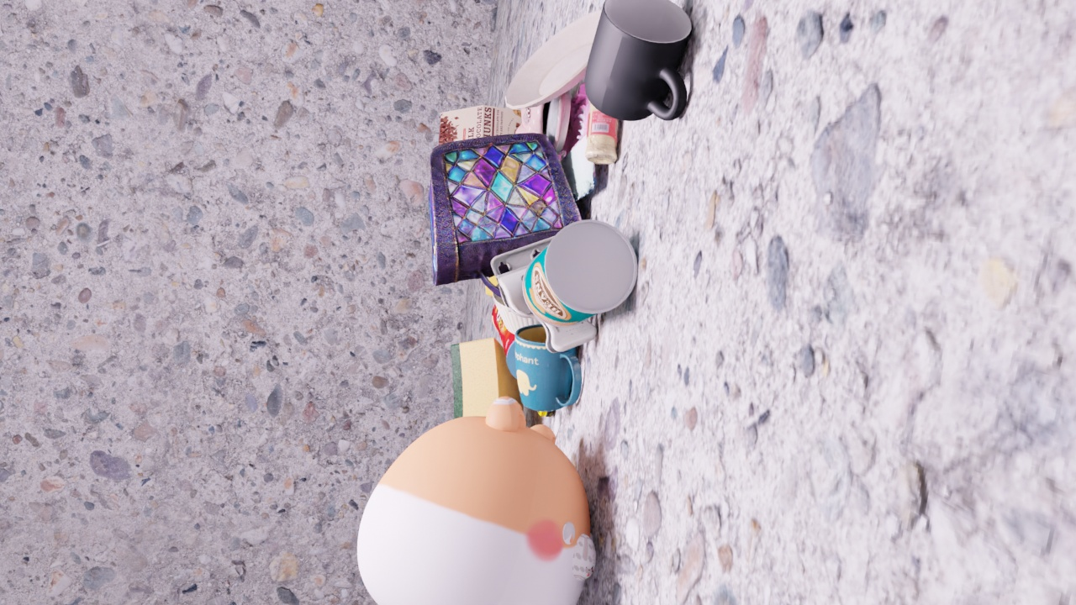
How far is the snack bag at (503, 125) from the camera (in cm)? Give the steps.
Edges: (440, 115), (567, 129)
True size ~ 22.2 cm
Size in the image = sqrt((567 - 440)**2 + (129 - 115)**2) = 128 px
Focal length ~ 770 px
Depth = focal length * true size / size in the image = 770 * 22.2 / 128 = 133.5 cm
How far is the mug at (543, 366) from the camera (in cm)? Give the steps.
Edges: (541, 326), (541, 415)
True size ~ 12.1 cm
Size in the image = 415 - 326 = 89 px
Depth = focal length * true size / size in the image = 770 * 12.1 / 89 = 104.7 cm
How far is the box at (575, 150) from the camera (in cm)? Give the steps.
Edges: (576, 89), (587, 196)
True size ~ 15.1 cm
Size in the image = sqrt((587 - 576)**2 + (196 - 89)**2) = 108 px
Depth = focal length * true size / size in the image = 770 * 15.1 / 108 = 107.7 cm
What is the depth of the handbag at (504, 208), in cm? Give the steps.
Edges: (430, 215), (580, 216)
True size ~ 21.2 cm
Size in the image = sqrt((580 - 430)**2 + (216 - 215)**2) = 150 px
Depth = focal length * true size / size in the image = 770 * 21.2 / 150 = 108.8 cm
